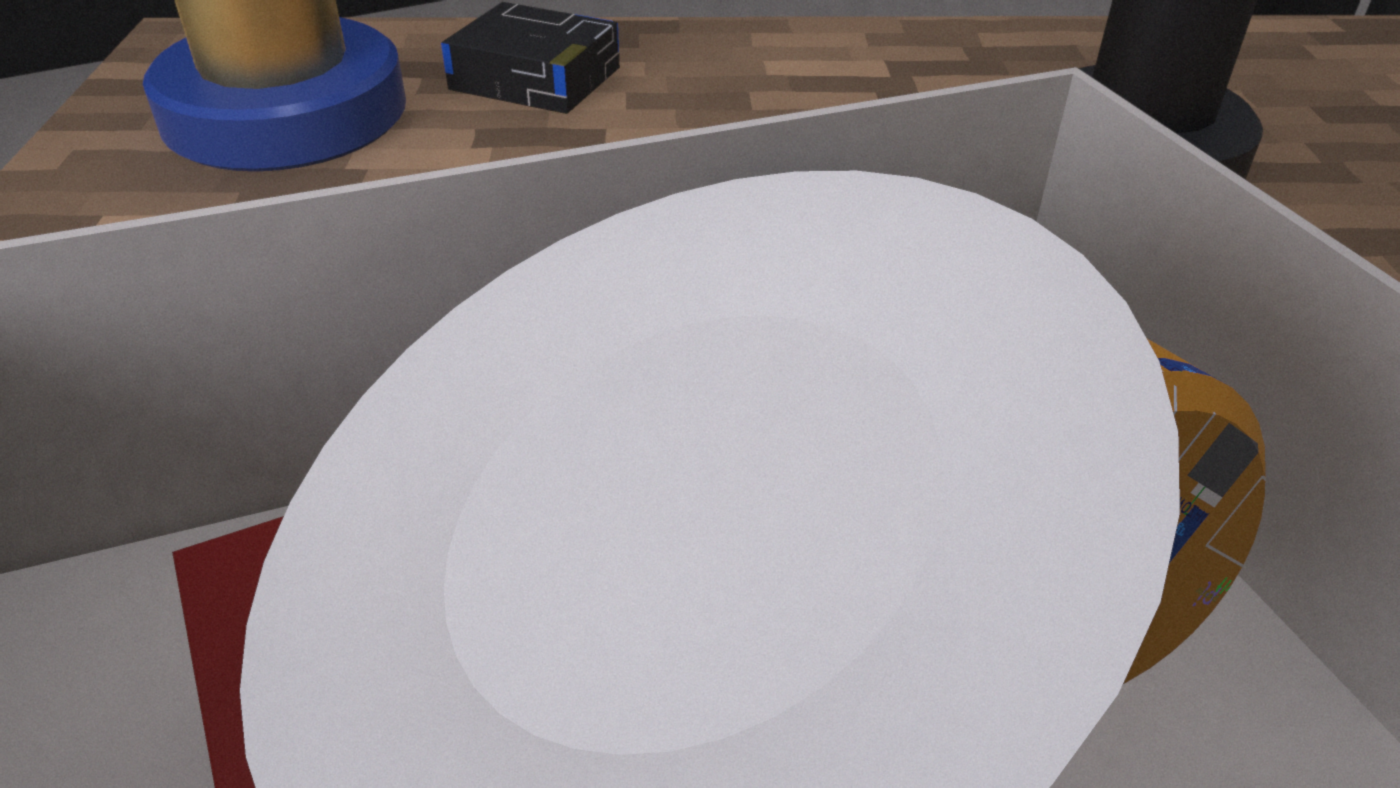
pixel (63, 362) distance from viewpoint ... 31.4 cm
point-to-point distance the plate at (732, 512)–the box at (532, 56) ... 44.6 cm
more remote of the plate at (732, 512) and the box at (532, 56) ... The box
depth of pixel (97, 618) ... 33.9 cm
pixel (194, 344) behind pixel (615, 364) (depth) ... 5.2 cm
